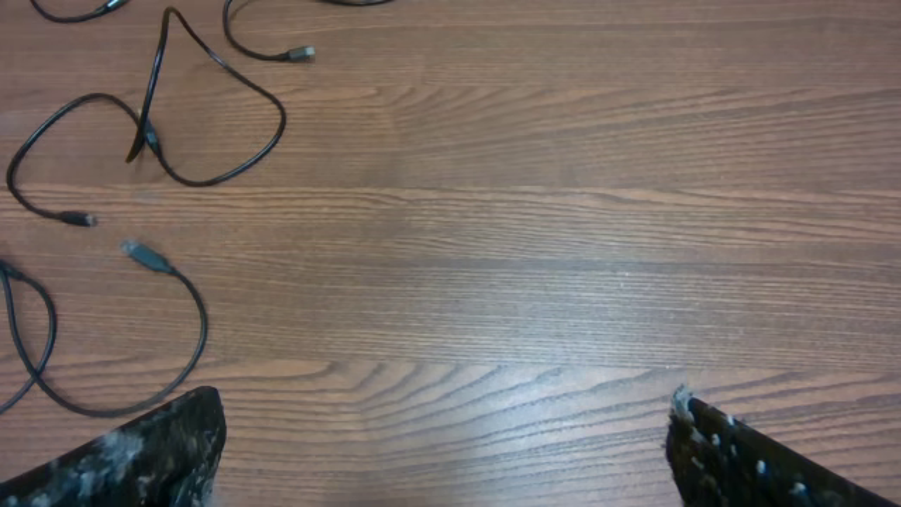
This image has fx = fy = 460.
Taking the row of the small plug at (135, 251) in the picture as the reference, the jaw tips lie below it.
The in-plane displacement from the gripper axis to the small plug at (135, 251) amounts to 0.279 meters left and 0.101 meters down.
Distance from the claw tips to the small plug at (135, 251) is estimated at 0.414 meters.
